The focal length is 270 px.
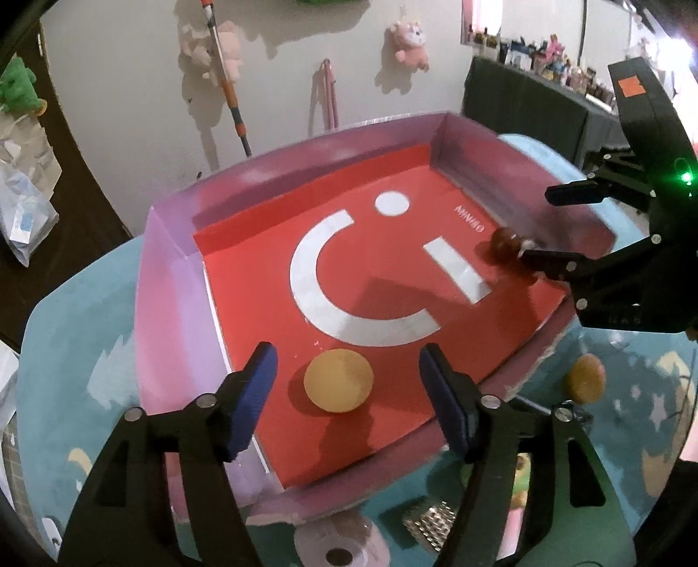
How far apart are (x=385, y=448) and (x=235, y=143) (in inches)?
44.67

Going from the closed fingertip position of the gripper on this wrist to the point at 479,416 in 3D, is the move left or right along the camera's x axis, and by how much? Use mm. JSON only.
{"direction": "right", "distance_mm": 40}

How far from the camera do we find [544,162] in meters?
0.305

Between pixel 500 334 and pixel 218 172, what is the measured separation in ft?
0.806

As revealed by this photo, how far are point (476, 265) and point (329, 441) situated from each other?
16.7 centimetres

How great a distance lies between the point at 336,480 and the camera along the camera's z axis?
0.365 ft

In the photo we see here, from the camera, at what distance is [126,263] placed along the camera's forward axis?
0.764 ft

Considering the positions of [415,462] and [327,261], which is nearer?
[415,462]

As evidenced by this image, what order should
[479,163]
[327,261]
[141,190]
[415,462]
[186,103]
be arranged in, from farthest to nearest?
[141,190]
[186,103]
[479,163]
[327,261]
[415,462]

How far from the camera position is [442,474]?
118 mm

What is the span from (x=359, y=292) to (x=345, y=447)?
0.106 metres

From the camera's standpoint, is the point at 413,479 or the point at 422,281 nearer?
the point at 413,479

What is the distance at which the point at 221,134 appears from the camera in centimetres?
87.8

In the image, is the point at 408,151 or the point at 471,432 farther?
the point at 408,151

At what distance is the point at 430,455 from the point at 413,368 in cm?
6.5

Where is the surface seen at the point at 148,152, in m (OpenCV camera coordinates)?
(-0.793, -0.503, 0.771)

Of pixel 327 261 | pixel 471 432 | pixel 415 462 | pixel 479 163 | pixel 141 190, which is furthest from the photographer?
pixel 141 190

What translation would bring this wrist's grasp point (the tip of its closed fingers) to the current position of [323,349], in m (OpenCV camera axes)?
(-0.014, 0.011, 0.039)

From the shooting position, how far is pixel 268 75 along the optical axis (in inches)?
30.03

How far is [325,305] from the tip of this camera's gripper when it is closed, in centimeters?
6.2

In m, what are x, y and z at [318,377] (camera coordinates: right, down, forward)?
(-0.015, 0.054, 0.139)

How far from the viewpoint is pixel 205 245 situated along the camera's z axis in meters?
0.212

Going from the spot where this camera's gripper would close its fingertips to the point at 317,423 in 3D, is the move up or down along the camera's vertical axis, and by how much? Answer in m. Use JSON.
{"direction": "down", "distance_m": 0.049}

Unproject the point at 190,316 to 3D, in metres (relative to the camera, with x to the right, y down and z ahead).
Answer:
(-0.111, 0.027, 0.167)

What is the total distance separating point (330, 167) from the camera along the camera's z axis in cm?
23.4

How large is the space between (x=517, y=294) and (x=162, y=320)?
24.8cm

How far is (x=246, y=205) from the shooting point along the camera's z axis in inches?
8.62
